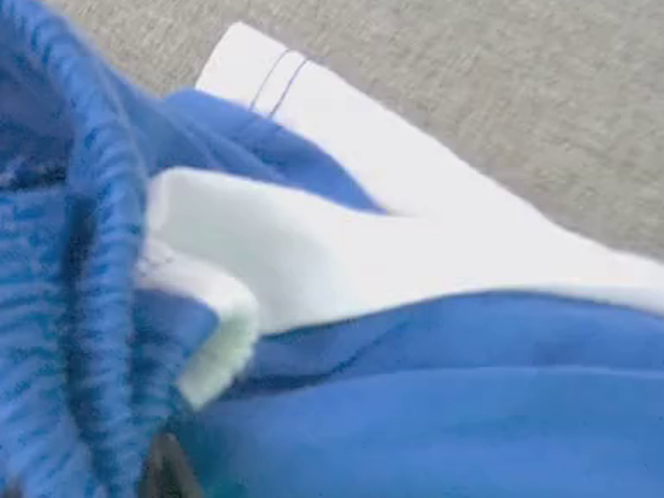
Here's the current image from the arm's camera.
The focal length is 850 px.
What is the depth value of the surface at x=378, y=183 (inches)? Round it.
Around 7 inches

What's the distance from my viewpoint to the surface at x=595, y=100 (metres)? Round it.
Around 0.21 metres

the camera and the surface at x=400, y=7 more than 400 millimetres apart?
No

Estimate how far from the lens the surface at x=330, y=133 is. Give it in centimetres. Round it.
Around 19 centimetres

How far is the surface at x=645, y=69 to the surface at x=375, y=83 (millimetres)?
Around 60 millimetres

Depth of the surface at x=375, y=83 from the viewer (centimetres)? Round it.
Around 21 centimetres

